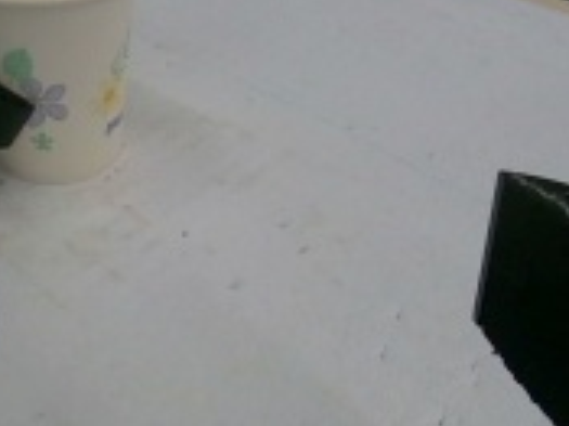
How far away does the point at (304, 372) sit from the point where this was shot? ~22.0 centimeters.
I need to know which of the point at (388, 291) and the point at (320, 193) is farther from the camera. The point at (320, 193).
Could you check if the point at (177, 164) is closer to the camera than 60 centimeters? Yes.
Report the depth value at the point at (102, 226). ~26.2 centimeters.
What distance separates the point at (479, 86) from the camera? ~37.5 centimeters.
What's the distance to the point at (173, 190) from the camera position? ~28.3 centimeters.
